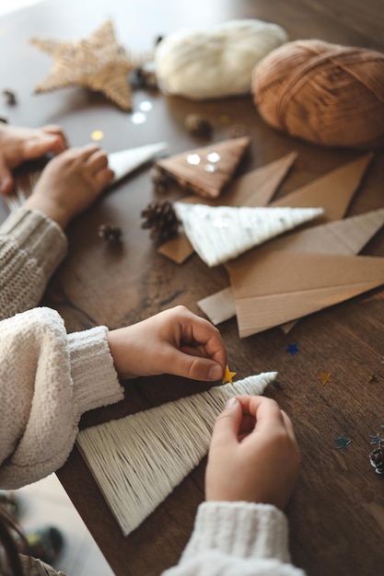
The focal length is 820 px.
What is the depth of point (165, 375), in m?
0.708
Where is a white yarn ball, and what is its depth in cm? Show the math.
Pixel: (215, 58)
Endpoints: (157, 76), (286, 35)
Span in pixels = sqrt((286 - 157)^2 + (76 - 35)^2) = 135 px
Actual span: about 14.9 cm
Distance = focal length * actual span / span in pixels = 820 * 14.9 / 135 = 90.5 cm
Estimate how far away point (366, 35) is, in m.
0.940
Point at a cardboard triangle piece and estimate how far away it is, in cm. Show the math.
Pixel: (237, 226)
Endpoints: (185, 232), (321, 213)
Span in pixels = sqrt((321 - 185)^2 + (232 - 213)^2) = 137 px
Actual span: about 13.1 cm
Distance = focal length * actual span / span in pixels = 820 * 13.1 / 137 = 78.4 cm
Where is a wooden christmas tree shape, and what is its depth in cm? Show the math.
Pixel: (157, 449)
Endpoints: (101, 489), (274, 372)
Span in pixels = sqrt((274 - 101)^2 + (489 - 372)^2) = 209 px
Actual span: about 17.0 cm
Distance = focal length * actual span / span in pixels = 820 * 17.0 / 209 = 66.7 cm
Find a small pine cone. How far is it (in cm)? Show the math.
Pixel: (160, 220)
Endpoints: (152, 201), (168, 238)
Span in pixels = sqrt((168 - 152)^2 + (238 - 201)^2) = 40 px
Actual span: about 3.9 cm
Distance = focal length * actual span / span in pixels = 820 * 3.9 / 40 = 80.0 cm
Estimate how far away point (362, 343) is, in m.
0.707
